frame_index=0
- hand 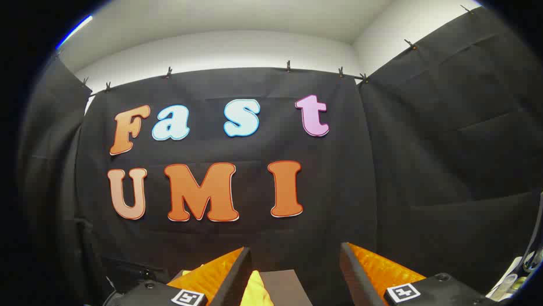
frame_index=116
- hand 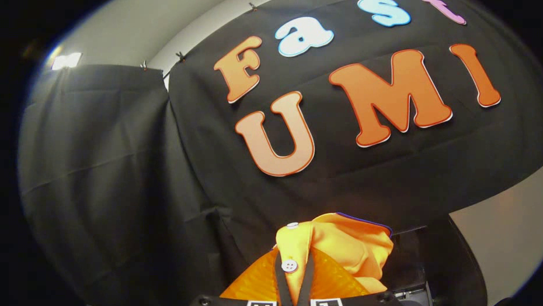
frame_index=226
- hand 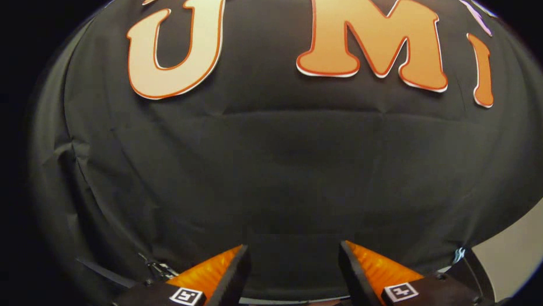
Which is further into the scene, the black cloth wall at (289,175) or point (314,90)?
Of the black cloth wall at (289,175) and point (314,90), the camera is farther from the black cloth wall at (289,175).
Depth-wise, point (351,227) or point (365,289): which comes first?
Of point (365,289) and point (351,227), the one nearer the lens is point (365,289).
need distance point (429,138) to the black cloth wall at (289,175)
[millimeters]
Going straight from point (429,138) to the black cloth wall at (289,175) covers 408 mm.
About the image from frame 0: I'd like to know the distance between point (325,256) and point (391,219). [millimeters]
The distance from point (325,256) to point (391,219) is 515 mm.
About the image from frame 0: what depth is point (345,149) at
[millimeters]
The picture puts point (345,149) at a depth of 1223 mm.
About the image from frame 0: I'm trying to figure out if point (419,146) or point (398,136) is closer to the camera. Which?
Depth-wise, of point (419,146) and point (398,136), the nearer is point (419,146).
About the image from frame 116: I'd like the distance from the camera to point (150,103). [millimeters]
Relative to the camera, point (150,103) sits at a depth of 1020 mm.
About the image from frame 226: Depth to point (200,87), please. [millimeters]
Seen from the camera, point (200,87) lies at a depth of 393 mm.
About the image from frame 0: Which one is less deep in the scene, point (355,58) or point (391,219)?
Of point (391,219) and point (355,58), the one nearer the lens is point (391,219).
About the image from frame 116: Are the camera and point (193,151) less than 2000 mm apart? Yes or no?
Yes.
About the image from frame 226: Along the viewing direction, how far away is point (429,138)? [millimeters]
Point (429,138) appears at a camera distance of 392 mm.
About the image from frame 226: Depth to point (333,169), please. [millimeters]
Point (333,169) is at a depth of 449 mm.
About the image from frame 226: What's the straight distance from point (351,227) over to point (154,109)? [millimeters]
Taking depth into account, point (351,227) and point (154,109) are 692 mm apart.
